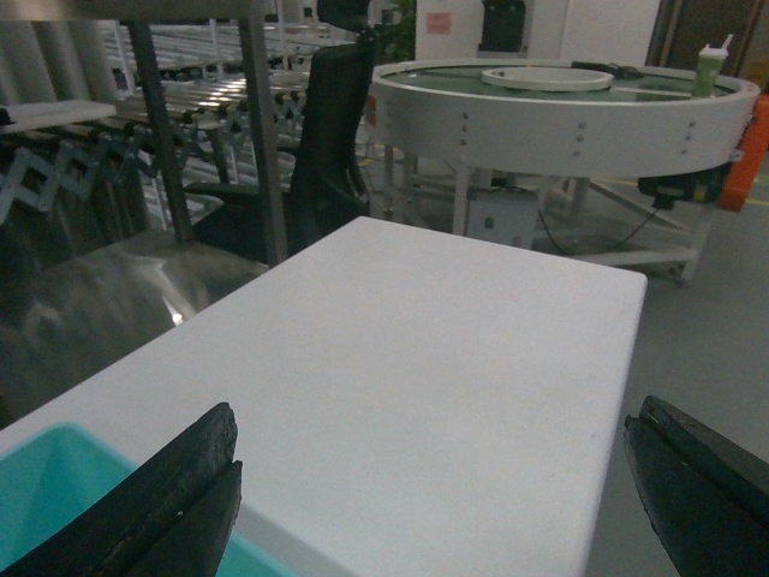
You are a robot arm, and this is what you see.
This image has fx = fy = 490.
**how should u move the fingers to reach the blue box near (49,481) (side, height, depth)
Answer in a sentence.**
Seen from the gripper's frame, the fingertips reach the blue box near (49,481) by moving 227 mm to the left, 185 mm down and 133 mm forward.

